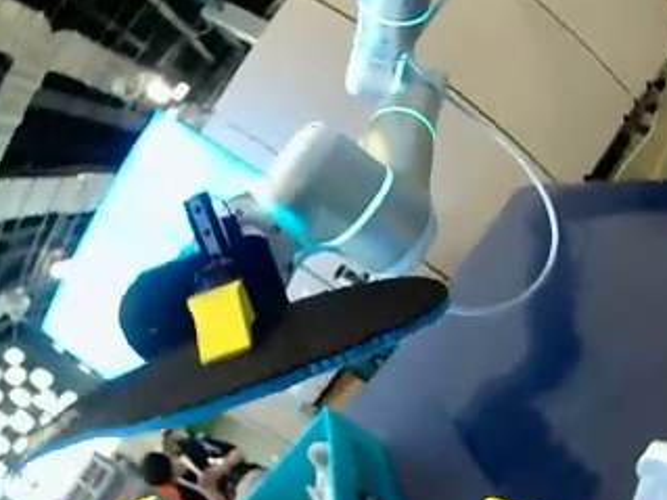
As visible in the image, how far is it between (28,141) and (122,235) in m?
4.99

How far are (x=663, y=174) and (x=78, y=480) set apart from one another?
13.256ft

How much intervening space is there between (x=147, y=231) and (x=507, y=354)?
1.34 metres

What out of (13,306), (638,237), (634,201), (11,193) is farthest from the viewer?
(13,306)

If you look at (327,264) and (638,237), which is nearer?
(638,237)

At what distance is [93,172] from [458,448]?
25.272 ft

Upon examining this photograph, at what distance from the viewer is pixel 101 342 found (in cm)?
155.7

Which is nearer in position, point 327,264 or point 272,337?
point 272,337

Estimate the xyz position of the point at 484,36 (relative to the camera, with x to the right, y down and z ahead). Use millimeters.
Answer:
(771, -1152, 2042)

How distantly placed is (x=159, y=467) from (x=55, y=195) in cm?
578.0

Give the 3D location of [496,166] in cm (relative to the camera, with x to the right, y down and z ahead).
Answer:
(84.1, -46.3, 218.3)

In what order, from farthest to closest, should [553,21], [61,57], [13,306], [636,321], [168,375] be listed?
1. [13,306]
2. [61,57]
3. [553,21]
4. [636,321]
5. [168,375]

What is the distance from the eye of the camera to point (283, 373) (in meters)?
0.14

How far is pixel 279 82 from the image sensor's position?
2133mm

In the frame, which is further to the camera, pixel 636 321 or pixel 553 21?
pixel 553 21

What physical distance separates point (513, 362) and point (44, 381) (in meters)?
7.93

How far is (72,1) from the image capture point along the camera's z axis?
4093mm

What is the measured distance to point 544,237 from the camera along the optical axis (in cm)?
77.9

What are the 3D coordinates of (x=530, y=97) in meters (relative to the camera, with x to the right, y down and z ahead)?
(1.024, -0.852, 2.097)

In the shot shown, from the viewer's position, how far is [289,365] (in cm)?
14.4

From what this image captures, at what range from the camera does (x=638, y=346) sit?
406 millimetres

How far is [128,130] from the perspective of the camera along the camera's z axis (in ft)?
23.07

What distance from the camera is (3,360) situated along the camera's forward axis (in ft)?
19.42
